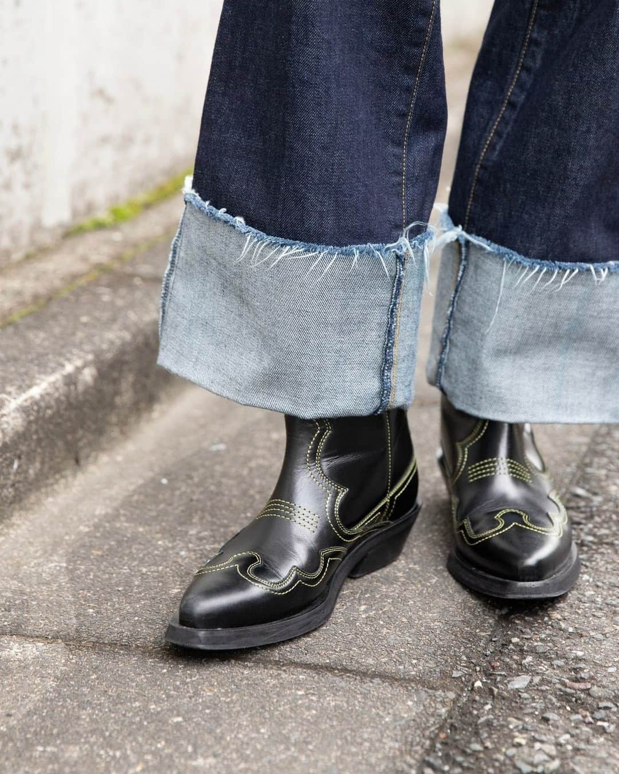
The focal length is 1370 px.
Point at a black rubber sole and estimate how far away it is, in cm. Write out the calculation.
Position in the image: (316, 612)
Edges: (169, 642), (420, 508)
Size in pixels = sqrt((420 - 169)**2 + (642 - 508)**2) = 285 px
Actual size ~ 24.9 cm
Distance from the camera = focal length * actual size / size in pixels = 1370 * 24.9 / 285 = 119.7 cm
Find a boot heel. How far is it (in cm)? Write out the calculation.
Position in the image: (380, 555)
Edges: (351, 577), (411, 526)
Size in pixels = sqrt((411 - 351)**2 + (577 - 526)**2) = 79 px
Actual size ~ 7.5 cm
Distance from the camera = focal length * actual size / size in pixels = 1370 * 7.5 / 79 = 130.1 cm
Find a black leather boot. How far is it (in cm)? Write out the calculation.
Position in the image: (307, 535)
Edges: (203, 646), (407, 423)
Size in pixels = sqrt((407 - 203)**2 + (646 - 423)**2) = 302 px
Actual size ~ 27.0 cm
Distance from the camera = focal length * actual size / size in pixels = 1370 * 27.0 / 302 = 122.5 cm
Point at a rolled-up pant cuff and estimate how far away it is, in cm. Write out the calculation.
Position in the image: (290, 317)
Edges: (163, 289), (415, 345)
Size in pixels = sqrt((415 - 163)**2 + (345 - 289)**2) = 258 px
Actual size ~ 22.4 cm
Distance from the camera = focal length * actual size / size in pixels = 1370 * 22.4 / 258 = 118.9 cm
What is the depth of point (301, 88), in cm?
111.7
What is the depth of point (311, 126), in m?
1.124
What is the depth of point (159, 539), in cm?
135.4
